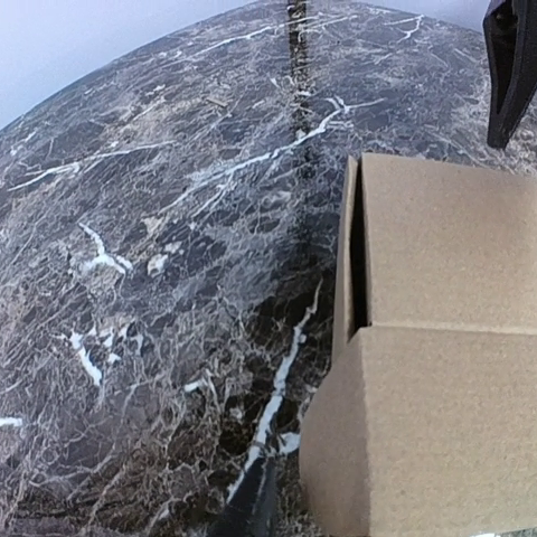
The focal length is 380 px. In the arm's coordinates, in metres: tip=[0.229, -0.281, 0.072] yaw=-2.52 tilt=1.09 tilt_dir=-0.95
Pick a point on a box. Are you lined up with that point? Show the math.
Box: at (491, 399)
Going straight down, the gripper lands at: (316, 494)
Gap right in the image ≈ 0.043 m
Gap up in the image ≈ 0.012 m
Image right, in the arm's axes = (cos(yaw), sin(yaw)) = (cos(-2.52), sin(-2.52)) = (-0.813, -0.582)
Image up, in the arm's axes = (-sin(yaw), cos(yaw)) = (0.582, -0.813)
Move = gap right × image right + gap up × image up = 0.043 × (-0.813, -0.582) + 0.012 × (0.582, -0.813) = (-0.028, -0.035) m
Goal = tip + move = (0.229, -0.281) + (-0.028, -0.035) = (0.201, -0.316) m
Length of the move = √((-0.028)² + (-0.035)²) = 0.045 m
Lined up (within 0.02 m)? 0.045 ≥ 0.02, so no
